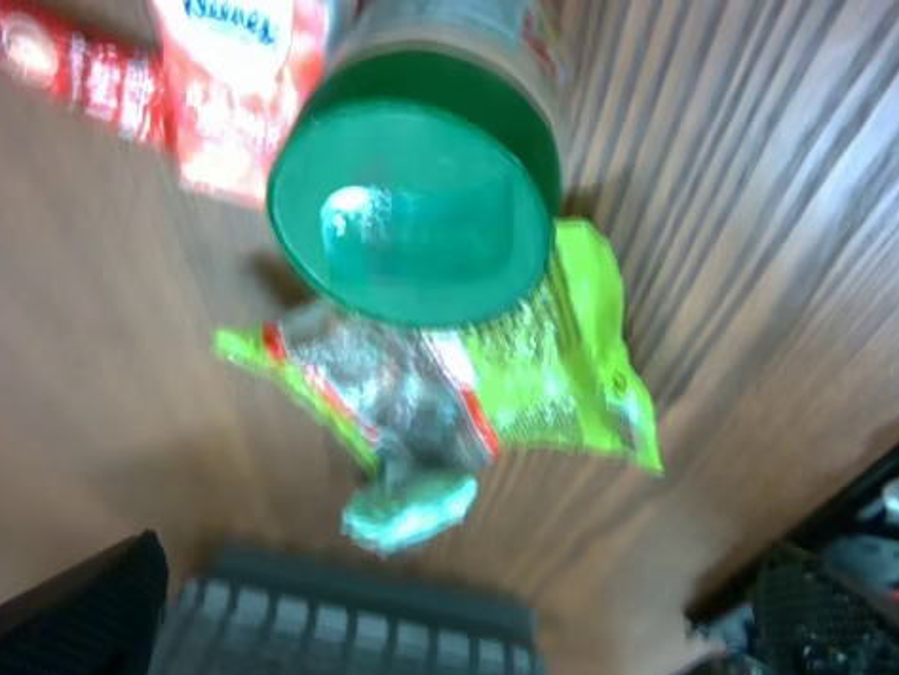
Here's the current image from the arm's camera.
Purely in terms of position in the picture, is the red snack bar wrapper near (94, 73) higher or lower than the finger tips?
Higher

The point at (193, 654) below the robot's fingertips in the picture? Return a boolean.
True

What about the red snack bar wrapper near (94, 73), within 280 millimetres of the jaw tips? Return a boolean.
True

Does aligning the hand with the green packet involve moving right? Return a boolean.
False

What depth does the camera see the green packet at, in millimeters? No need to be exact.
289

